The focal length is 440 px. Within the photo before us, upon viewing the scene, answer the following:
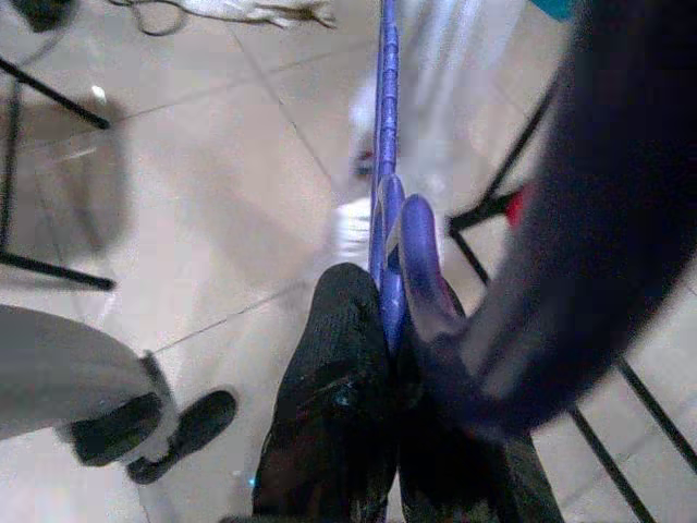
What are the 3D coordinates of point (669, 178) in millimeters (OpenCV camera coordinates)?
(33, -8, 44)

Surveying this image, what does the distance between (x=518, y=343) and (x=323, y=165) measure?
0.915 metres

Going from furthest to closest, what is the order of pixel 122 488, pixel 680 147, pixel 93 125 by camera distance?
pixel 93 125
pixel 122 488
pixel 680 147

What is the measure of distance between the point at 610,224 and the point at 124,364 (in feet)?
1.459

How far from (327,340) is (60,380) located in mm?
344

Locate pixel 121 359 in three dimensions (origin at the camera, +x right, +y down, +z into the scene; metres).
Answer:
(-0.211, 0.092, 0.407)

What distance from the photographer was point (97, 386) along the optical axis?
1.200 feet

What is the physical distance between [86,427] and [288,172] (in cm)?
64.7

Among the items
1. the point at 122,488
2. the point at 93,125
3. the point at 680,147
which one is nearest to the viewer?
the point at 680,147

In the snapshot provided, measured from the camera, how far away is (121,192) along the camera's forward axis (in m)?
0.888

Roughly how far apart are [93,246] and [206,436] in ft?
1.424

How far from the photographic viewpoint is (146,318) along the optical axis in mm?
785

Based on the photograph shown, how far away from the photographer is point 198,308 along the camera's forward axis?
0.795 m

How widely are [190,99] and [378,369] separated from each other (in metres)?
1.066

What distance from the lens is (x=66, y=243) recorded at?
84.2cm

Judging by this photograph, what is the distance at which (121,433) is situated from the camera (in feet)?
1.306

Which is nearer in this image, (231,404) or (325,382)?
(325,382)

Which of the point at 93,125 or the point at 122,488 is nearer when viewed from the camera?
the point at 122,488

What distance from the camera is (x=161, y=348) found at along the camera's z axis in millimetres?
764

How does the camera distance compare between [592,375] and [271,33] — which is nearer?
[592,375]

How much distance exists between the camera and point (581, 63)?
47 millimetres

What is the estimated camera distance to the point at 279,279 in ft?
2.716

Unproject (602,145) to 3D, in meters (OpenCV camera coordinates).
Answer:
(0.027, -0.012, 0.046)
